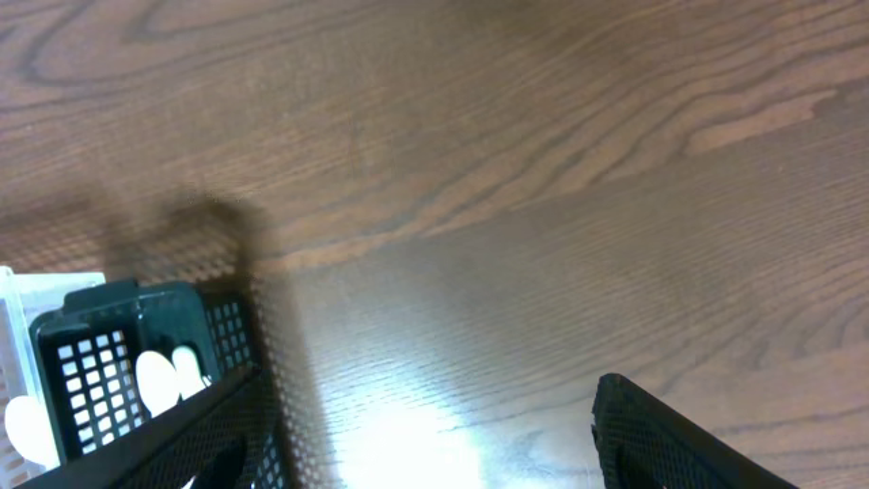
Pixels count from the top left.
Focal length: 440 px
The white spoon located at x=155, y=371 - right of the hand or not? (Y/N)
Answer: N
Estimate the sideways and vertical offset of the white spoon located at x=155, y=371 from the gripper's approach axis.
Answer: Go 9.1 inches left and 7.0 inches down.
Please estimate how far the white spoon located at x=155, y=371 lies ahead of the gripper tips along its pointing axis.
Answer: Still 8.5 inches.
